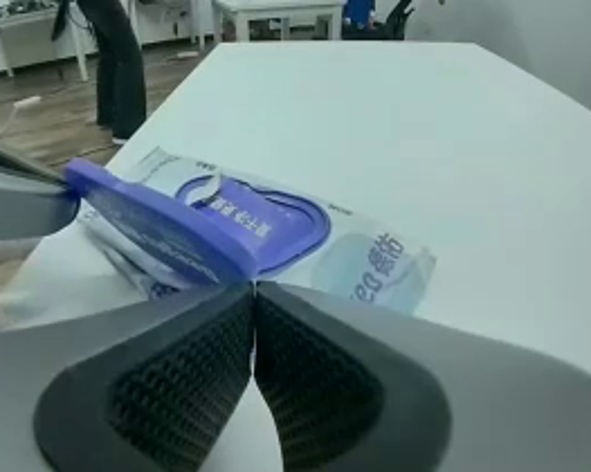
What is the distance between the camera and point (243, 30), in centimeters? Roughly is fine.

130 centimeters

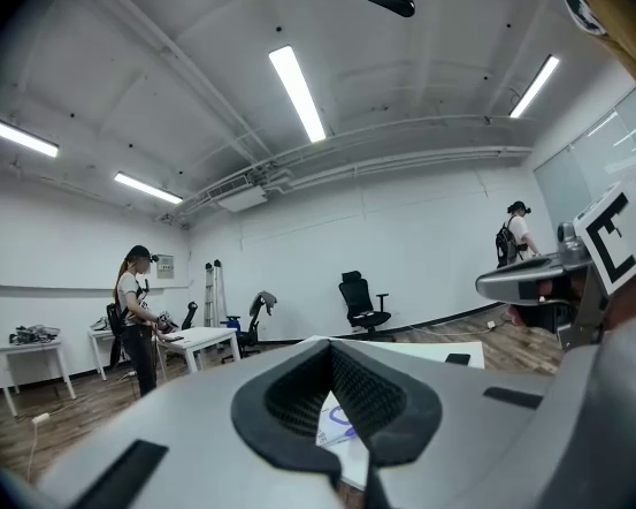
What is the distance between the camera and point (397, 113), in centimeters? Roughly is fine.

254 centimeters

